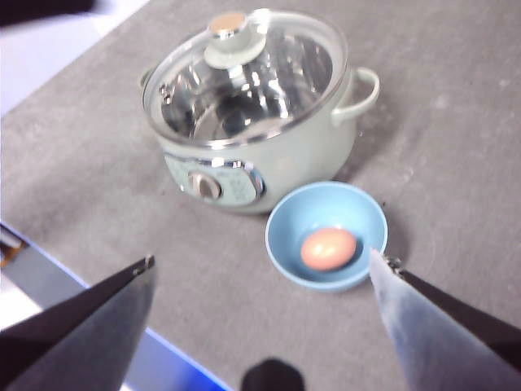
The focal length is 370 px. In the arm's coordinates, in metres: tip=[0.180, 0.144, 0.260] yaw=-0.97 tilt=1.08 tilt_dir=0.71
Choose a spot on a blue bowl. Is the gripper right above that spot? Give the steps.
Blue bowl: pixel (319, 205)
Going straight down, the gripper lands: below the picture
Error right in the picture ≈ 0.020 m
Error up in the picture ≈ 0.189 m
Picture right, in the arm's axes = (cos(yaw), sin(yaw)) = (cos(-0.97), sin(-0.97)) = (0.565, -0.825)
Picture up, in the arm's axes = (-sin(yaw), cos(yaw)) = (0.825, 0.565)
Move = error right · picture right + error up · picture up = 0.020 · (0.565, -0.825) + 0.189 · (0.825, 0.565) = (0.167, 0.090) m
Goal = tip + move = (0.180, 0.144) + (0.167, 0.090) = (0.347, 0.234) m
Distance to move = √(0.167² + 0.090²) = 0.190 m
Lined up (within 0.02 m)? 0.190 ≥ 0.02, so no
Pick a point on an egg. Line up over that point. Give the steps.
Egg: pixel (328, 248)
Going straight down, the gripper lands: below the picture
Error right in the picture ≈ 0.024 m
Error up in the picture ≈ 0.131 m
Picture right, in the arm's axes = (cos(yaw), sin(yaw)) = (cos(-0.97), sin(-0.97)) = (0.565, -0.825)
Picture up, in the arm's axes = (-sin(yaw), cos(yaw)) = (0.825, 0.565)
Move = error right · picture right + error up · picture up = 0.024 · (0.565, -0.825) + 0.131 · (0.825, 0.565) = (0.122, 0.054) m
Goal = tip + move = (0.180, 0.144) + (0.122, 0.054) = (0.302, 0.198) m
Distance to move = √(0.122² + 0.054²) = 0.133 m
Already lined up (within 0.02 m)? 0.133 ≥ 0.02, so no
